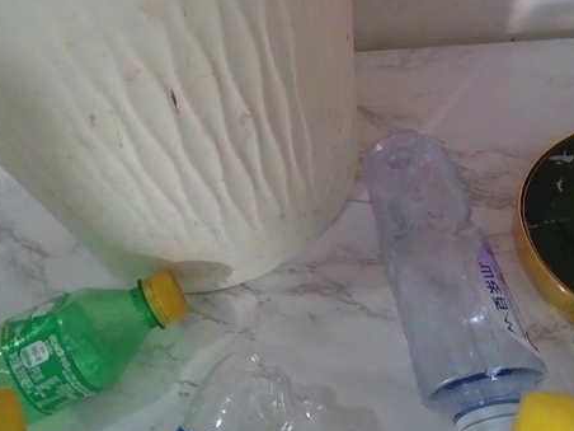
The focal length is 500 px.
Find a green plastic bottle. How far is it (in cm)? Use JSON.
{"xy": [69, 347], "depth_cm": 25.9}
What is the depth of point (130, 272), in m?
0.316
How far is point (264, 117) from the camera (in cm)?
23.1
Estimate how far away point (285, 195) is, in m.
0.277
